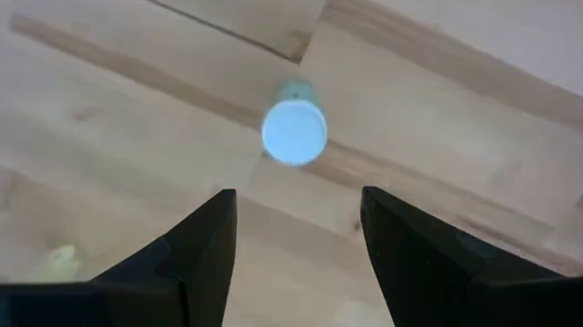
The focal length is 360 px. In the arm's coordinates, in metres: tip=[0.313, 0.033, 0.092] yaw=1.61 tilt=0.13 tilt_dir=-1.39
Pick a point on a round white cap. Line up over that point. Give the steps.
Round white cap: at (294, 133)
Spot straight below the gripper: (311, 161)
Error right in the picture ≈ -0.008 m
Error up in the picture ≈ 0.010 m
Picture right, in the arm's axes = (cos(yaw), sin(yaw)) = (cos(1.61), sin(1.61)) = (-0.039, 0.999)
Picture up, in the arm's axes = (-sin(yaw), cos(yaw)) = (-0.999, -0.039)
Move = error right × picture right + error up × picture up = -0.008 × (-0.039, 0.999) + 0.010 × (-0.999, -0.039) = (-0.010, -0.008) m
Goal = tip + move = (0.313, 0.033) + (-0.010, -0.008) = (0.303, 0.025) m
Distance to move = √((-0.010)² + (-0.008)²) = 0.013 m
Lined up before the move (within 0.02 m)? 0.013 < 0.02, so yes
